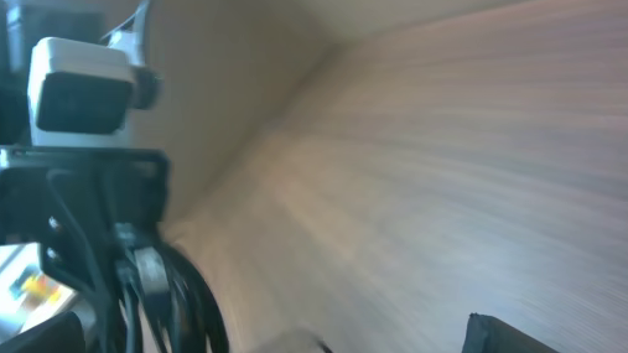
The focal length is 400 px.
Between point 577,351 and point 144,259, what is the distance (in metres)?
0.228

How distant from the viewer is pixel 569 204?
0.284m

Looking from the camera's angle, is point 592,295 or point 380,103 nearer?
point 592,295

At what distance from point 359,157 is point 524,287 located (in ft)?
0.968

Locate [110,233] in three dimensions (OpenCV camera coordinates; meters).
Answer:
(-0.100, 0.028, 0.189)

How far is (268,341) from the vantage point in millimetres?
402

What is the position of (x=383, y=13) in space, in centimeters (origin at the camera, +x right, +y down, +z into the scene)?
(12.7, -30.4, 76.6)

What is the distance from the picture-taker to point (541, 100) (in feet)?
1.218

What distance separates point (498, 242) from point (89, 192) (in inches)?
10.70

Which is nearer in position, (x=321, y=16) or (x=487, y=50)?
(x=487, y=50)

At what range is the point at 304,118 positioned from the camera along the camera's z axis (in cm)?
80.1

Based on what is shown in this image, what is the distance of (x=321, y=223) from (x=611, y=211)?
0.938 ft

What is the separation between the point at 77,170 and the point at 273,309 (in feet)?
0.949

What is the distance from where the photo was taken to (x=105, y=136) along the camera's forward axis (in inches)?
8.64

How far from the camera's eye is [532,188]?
1.033 feet

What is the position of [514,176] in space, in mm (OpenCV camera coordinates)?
(159, 0, 334)

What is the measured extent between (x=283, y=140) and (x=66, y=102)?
0.614 meters

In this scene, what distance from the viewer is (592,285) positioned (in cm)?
23.9

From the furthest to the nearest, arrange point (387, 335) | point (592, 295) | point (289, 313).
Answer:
point (289, 313) > point (387, 335) > point (592, 295)

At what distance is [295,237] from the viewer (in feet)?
1.673

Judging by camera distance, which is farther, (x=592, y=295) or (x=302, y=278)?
(x=302, y=278)

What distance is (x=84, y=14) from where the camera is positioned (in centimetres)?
24.2

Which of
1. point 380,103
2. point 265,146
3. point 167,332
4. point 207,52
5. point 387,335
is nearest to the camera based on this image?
point 167,332
